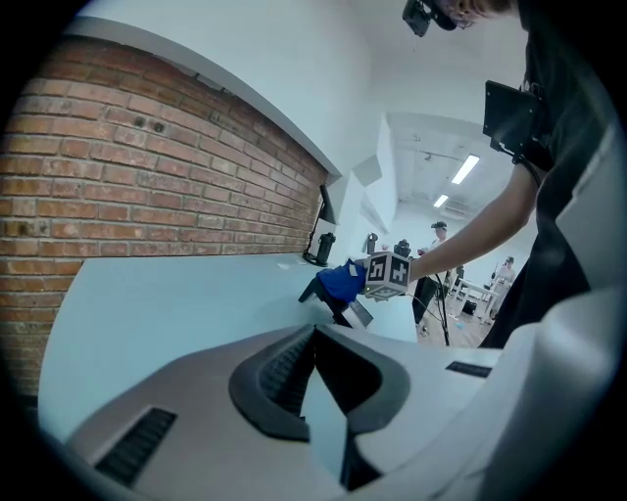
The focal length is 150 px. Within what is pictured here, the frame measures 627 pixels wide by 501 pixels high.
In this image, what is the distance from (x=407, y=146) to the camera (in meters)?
2.48

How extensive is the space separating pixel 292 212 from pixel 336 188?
43.2 centimetres

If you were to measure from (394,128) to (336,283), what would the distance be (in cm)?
329.9

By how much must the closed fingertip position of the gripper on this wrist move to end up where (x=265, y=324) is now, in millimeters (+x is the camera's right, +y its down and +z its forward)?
(-115, 115, 190)

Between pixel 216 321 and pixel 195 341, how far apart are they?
0.220 feet

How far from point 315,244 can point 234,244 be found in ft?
1.72

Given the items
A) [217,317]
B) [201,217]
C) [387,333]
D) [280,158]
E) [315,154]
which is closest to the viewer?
[217,317]

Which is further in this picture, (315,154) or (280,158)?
(315,154)

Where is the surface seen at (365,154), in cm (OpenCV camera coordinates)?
(40.1, -72.6, 97.8)

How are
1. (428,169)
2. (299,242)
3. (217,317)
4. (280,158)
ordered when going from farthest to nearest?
(428,169), (299,242), (280,158), (217,317)

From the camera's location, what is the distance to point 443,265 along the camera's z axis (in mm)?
263

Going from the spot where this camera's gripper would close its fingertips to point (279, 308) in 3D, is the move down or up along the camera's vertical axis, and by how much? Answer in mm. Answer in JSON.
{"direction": "down", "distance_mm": 106}

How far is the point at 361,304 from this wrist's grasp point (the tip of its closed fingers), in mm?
337

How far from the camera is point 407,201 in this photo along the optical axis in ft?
15.45

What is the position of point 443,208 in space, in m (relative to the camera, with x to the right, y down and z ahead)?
(4.628, -1.438, 4.170)

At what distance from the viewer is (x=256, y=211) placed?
708 mm

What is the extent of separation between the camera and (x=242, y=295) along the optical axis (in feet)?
1.25

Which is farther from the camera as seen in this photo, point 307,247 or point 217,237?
point 307,247

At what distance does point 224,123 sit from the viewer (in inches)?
16.79

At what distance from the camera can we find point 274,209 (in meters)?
0.81

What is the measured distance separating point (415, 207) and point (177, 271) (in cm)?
598.8

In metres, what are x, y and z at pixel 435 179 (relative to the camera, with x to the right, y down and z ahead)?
(3.471, -1.985, 3.264)

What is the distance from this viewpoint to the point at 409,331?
15.47 inches

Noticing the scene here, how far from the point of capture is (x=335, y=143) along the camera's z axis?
842 mm

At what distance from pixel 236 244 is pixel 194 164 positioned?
0.39m

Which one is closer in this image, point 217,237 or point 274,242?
point 217,237

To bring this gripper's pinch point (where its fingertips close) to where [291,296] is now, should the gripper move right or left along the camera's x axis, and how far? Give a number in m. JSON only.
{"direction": "left", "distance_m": 0.077}
